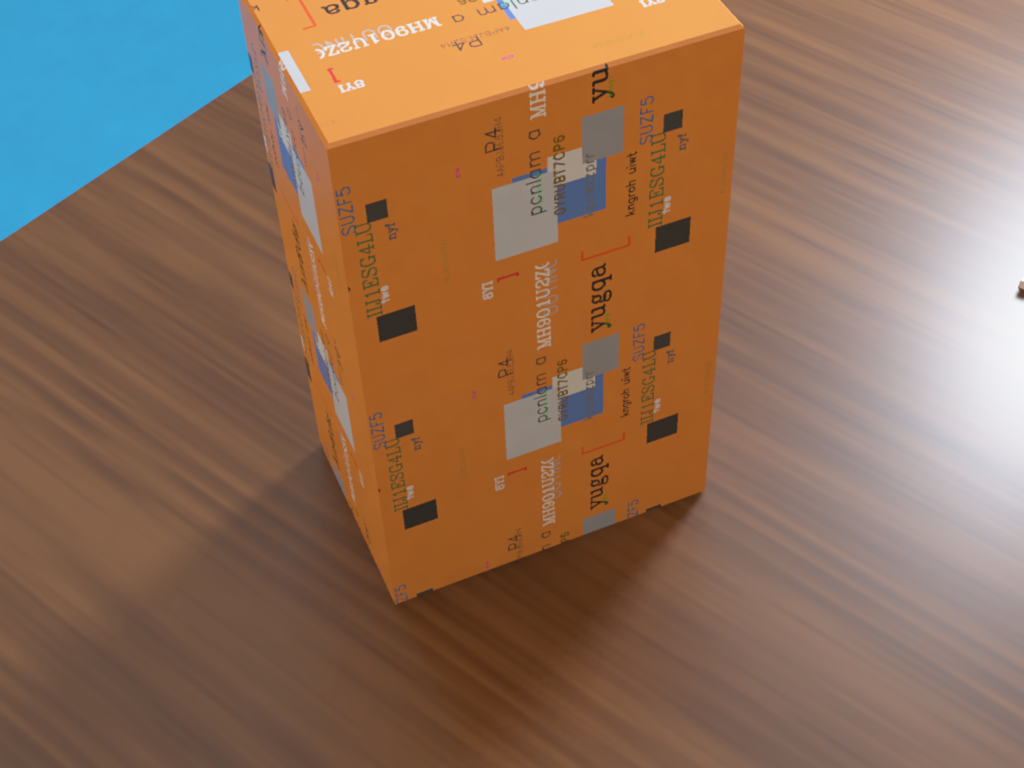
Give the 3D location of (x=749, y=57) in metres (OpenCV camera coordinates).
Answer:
(0.088, -0.121, 0.596)

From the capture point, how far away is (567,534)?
0.444 metres

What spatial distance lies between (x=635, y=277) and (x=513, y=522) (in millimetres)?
84

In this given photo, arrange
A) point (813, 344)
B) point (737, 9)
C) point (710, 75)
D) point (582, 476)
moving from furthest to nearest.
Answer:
point (737, 9) > point (813, 344) > point (582, 476) > point (710, 75)

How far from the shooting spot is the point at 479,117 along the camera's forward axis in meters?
0.329

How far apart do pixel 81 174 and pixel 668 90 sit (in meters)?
1.608

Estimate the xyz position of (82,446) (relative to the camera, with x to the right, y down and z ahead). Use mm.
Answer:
(-128, 19, 477)

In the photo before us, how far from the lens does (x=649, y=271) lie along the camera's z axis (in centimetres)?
38.3

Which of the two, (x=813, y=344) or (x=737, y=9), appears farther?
(x=737, y=9)

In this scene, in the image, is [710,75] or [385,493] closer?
[710,75]

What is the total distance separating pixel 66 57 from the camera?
2009mm

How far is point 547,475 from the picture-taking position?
0.422 metres

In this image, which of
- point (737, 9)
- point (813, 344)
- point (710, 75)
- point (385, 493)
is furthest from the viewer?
point (737, 9)

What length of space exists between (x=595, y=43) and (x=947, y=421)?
0.631ft

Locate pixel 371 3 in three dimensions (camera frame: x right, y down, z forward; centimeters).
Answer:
(-3.1, -8.3, 35.1)

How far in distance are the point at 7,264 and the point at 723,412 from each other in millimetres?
242

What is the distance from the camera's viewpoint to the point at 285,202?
390mm

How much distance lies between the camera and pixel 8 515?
46.0 cm

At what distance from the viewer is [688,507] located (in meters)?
0.454

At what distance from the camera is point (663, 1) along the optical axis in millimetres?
348

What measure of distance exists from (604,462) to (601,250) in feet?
0.253

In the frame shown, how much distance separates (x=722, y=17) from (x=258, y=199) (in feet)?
0.808

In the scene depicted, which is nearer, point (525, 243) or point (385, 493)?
point (525, 243)
